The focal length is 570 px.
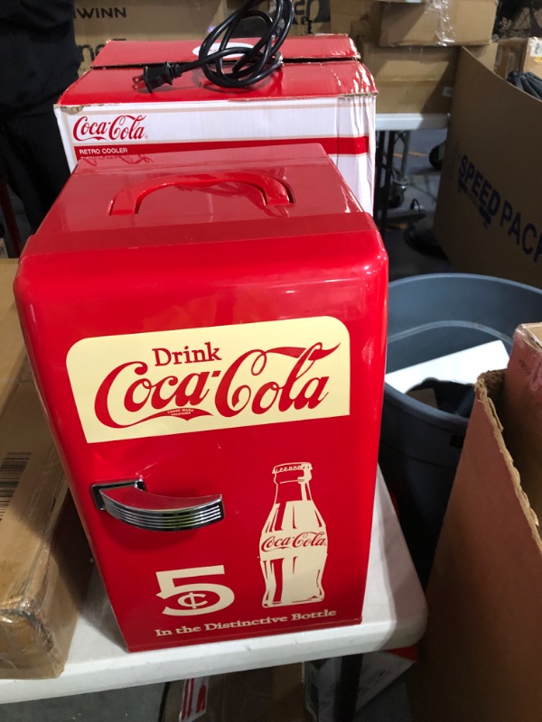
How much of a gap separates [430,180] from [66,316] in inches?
109

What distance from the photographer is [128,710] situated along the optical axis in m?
1.00

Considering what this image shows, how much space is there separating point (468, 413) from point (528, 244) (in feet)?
1.90

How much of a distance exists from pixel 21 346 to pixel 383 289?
533 mm

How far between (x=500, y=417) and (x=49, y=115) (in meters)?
1.35

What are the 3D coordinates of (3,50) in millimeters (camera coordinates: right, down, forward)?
(-609, -705, 1292)

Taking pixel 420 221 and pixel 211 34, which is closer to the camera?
pixel 211 34

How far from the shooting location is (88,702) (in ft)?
3.34

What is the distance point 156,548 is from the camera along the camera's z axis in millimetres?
432

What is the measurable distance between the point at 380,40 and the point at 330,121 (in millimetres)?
994

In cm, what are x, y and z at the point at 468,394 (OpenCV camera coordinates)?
(31, 5, 88)

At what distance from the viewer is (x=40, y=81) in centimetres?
134

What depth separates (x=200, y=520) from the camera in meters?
0.40

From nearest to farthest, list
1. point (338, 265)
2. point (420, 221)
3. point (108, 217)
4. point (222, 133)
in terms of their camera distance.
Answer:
point (338, 265) < point (108, 217) < point (222, 133) < point (420, 221)

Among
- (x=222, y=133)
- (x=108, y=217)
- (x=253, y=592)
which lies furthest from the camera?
(x=222, y=133)

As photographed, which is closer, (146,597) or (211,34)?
(146,597)

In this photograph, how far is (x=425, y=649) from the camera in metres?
0.74

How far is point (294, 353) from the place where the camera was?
35 cm

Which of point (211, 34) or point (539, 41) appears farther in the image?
point (539, 41)

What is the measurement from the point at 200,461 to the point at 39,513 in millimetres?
209

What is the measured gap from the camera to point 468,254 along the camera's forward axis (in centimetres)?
160

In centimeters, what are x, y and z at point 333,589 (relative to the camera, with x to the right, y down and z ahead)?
(5, 20, 49)

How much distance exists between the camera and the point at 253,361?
35cm
